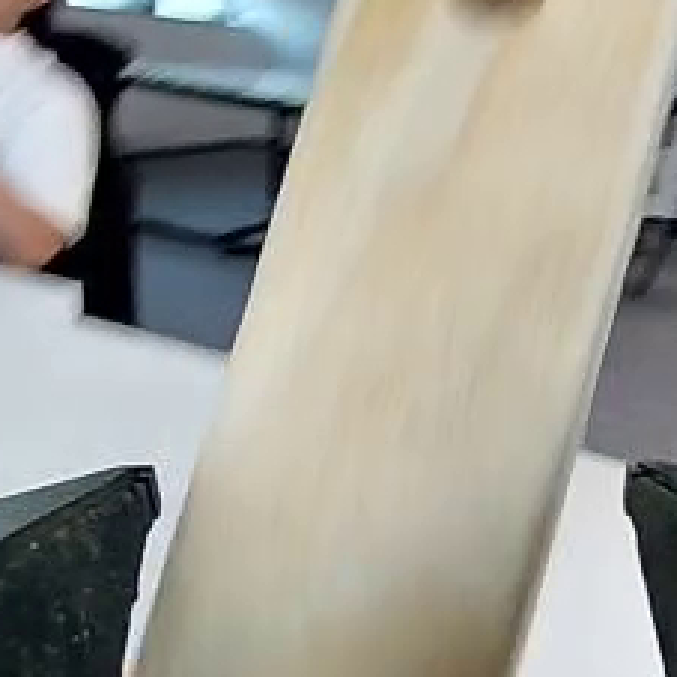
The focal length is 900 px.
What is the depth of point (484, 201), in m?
0.107
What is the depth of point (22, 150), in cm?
119.7
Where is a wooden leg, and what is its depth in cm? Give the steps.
Position in the image: (380, 478)
Endpoints: (280, 206), (616, 300)
Apparent span = √((616 - 280)² + (300 - 206)²) = 349 px
Physical span ≈ 4.2 cm
Distance = focal length · physical span / apparent span = 900 · 4.2 / 349 = 10.8 cm
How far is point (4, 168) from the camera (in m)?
1.177
